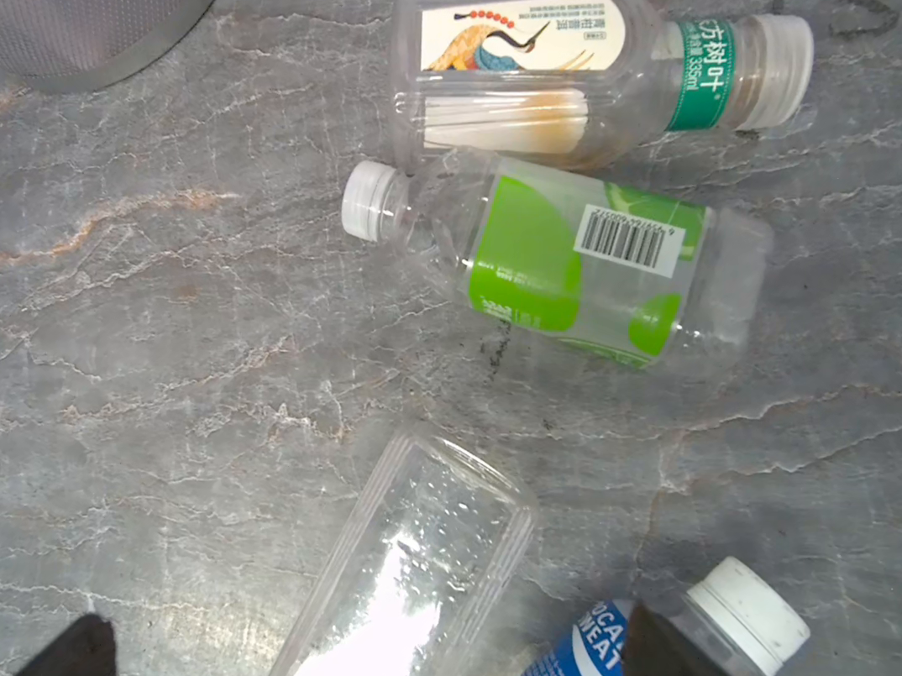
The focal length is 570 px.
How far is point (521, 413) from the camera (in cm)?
25.6
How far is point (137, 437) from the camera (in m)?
0.302
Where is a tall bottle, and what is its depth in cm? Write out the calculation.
Pixel: (553, 74)
Opposite edges: (391, 75), (810, 75)
Apparent span = 810 - 391 = 419 px
Real span ≈ 16.0 cm
Distance from the camera = focal length * real span / apparent span = 570 * 16.0 / 419 = 21.8 cm
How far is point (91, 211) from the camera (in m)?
0.334
